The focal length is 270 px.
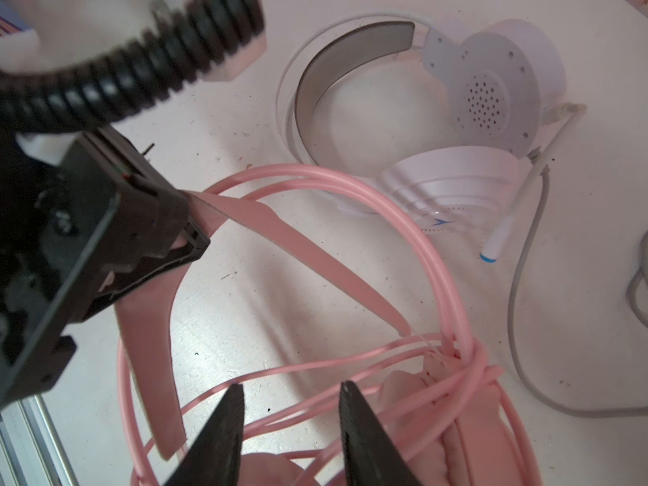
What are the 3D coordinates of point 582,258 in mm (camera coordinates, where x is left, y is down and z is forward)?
(-229, 13, 273)

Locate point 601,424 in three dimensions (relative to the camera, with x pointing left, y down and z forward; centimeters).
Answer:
(-22.3, 13.8, 25.1)

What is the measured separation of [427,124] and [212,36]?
0.286 meters

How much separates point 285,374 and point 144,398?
0.142 m

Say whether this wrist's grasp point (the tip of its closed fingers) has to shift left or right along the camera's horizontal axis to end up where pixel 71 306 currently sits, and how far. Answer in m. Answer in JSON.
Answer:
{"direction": "left", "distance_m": 0.054}

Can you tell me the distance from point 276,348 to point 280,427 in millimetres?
63

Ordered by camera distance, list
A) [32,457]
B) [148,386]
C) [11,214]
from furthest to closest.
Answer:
1. [32,457]
2. [148,386]
3. [11,214]

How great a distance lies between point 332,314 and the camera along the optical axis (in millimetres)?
260

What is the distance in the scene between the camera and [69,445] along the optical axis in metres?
0.234

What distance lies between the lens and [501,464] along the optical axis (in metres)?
0.095

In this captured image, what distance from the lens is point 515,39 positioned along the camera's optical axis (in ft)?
0.648

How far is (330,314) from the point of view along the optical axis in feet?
0.851

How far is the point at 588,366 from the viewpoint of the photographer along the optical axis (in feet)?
0.846

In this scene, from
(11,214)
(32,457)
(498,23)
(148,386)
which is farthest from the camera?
(32,457)

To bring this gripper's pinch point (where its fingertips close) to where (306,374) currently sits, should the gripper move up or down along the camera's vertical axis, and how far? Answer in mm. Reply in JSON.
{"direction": "down", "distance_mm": 63}

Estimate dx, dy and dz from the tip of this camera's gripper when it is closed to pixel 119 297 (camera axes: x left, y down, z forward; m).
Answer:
(0.083, -0.026, 0.023)

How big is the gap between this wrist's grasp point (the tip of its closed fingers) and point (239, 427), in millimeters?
19

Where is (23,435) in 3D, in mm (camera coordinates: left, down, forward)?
(295, 177, 234)

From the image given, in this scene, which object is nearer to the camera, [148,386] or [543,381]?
[148,386]

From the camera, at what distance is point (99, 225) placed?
60 mm

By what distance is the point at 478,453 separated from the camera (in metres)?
0.094

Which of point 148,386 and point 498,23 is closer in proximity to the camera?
point 148,386

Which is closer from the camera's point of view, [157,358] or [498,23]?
[157,358]

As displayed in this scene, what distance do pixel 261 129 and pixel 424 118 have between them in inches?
6.72

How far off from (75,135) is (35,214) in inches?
0.93

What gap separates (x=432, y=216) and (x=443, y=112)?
14.3cm

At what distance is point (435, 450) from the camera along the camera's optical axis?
0.312 feet
